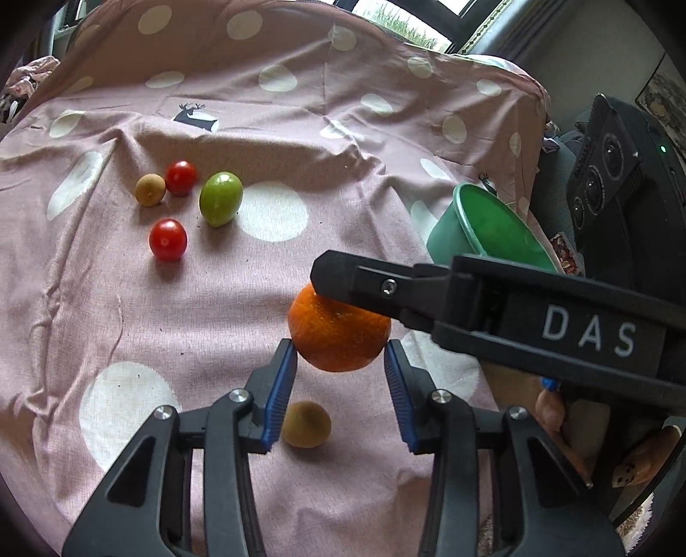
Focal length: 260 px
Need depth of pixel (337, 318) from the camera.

10.6 centimeters

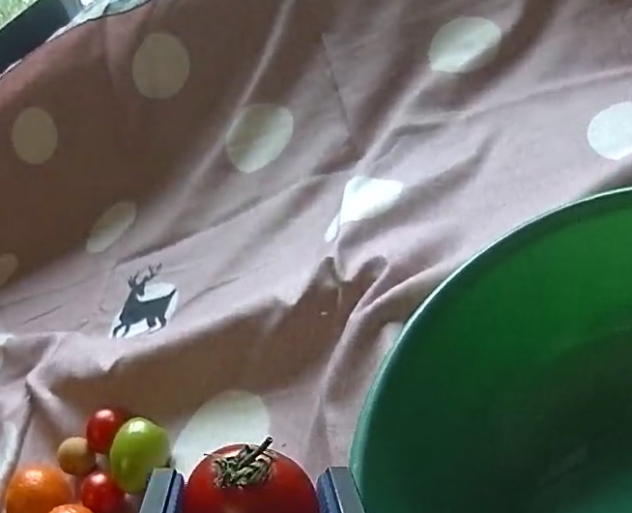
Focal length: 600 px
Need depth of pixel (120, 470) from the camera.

31.7 centimeters

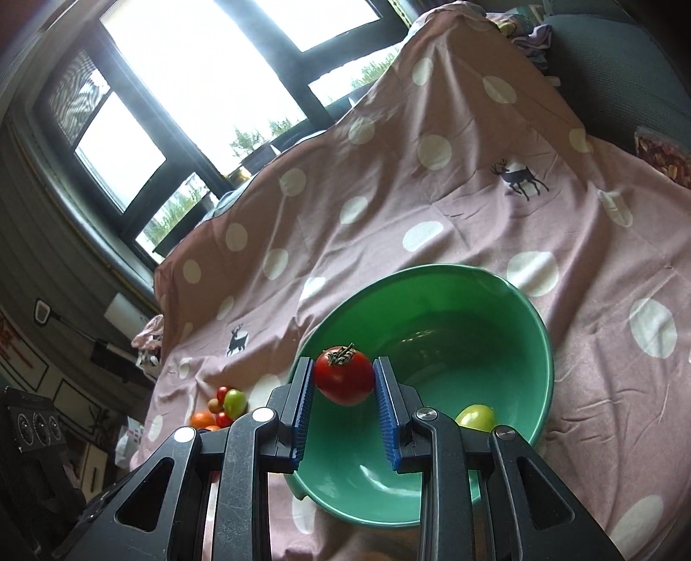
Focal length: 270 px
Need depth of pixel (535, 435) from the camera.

9.3 centimeters

